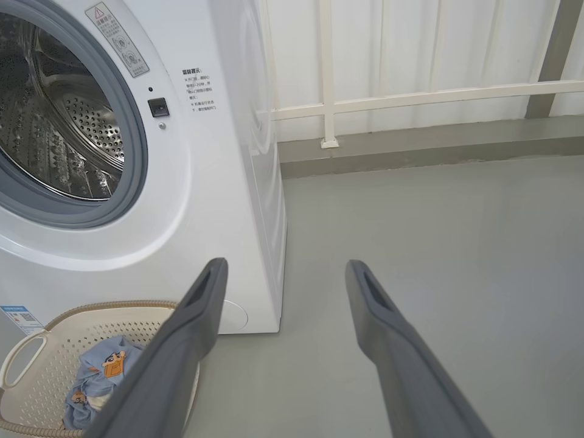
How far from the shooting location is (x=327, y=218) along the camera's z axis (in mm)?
911

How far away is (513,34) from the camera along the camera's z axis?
99.3 cm

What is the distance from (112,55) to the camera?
1.054 feet

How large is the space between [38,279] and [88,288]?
0.303ft

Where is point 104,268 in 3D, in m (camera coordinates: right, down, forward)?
(-0.315, 0.084, 0.490)

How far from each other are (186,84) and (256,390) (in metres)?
0.48

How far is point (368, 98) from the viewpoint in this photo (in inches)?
42.86

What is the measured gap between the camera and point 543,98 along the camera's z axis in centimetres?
114.5

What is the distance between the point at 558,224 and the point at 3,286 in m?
1.23

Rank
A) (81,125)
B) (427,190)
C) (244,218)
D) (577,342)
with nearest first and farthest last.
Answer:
(244,218) → (577,342) → (81,125) → (427,190)

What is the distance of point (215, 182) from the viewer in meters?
0.39

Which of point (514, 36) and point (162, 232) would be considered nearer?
point (162, 232)

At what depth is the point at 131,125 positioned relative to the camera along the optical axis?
1.194 feet

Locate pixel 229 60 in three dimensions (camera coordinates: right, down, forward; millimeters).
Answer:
(-72, -184, 343)

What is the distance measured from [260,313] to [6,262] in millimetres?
452

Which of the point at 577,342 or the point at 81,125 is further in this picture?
the point at 81,125

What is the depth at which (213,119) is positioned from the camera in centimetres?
34.3

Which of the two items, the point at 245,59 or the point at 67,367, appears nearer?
the point at 245,59

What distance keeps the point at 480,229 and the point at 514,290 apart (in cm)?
21.6

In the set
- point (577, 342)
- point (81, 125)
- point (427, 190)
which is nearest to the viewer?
point (577, 342)

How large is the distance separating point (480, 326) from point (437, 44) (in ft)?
2.96

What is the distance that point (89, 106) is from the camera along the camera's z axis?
59.1cm

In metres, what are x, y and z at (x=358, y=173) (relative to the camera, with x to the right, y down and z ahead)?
(0.245, -0.169, 1.128)
